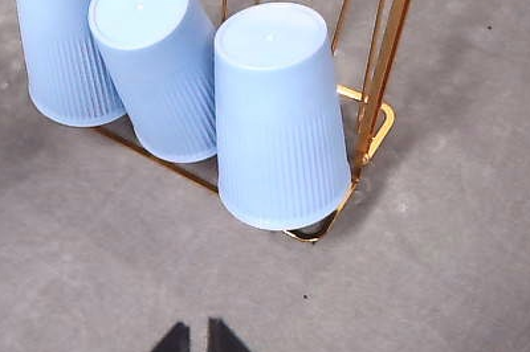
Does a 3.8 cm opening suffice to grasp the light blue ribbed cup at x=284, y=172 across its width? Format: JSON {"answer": false}
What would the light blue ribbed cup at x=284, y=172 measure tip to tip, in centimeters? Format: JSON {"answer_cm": 12.3}
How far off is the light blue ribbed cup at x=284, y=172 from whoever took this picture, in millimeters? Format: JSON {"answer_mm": 317}
